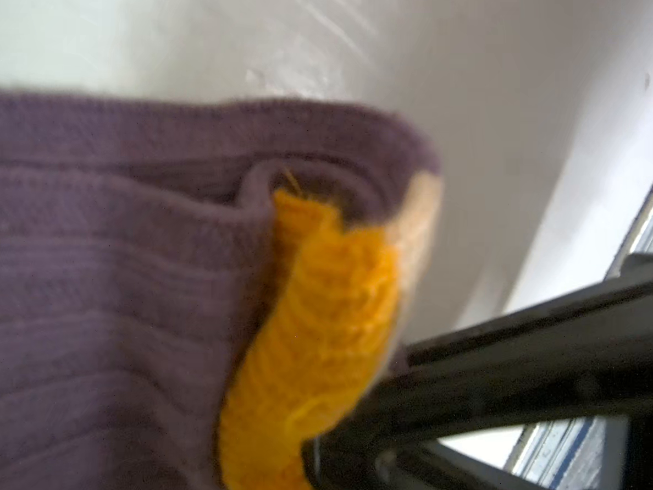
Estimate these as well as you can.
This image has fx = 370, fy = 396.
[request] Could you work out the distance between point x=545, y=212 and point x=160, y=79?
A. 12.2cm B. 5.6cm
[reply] A
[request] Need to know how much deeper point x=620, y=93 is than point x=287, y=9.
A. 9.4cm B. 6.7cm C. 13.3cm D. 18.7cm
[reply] B
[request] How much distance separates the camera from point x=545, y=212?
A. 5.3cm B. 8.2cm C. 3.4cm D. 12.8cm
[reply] D
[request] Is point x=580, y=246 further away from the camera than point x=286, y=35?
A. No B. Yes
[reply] B
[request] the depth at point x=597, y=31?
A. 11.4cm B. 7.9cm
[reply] A
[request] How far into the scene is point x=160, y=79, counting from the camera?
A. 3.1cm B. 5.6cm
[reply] B
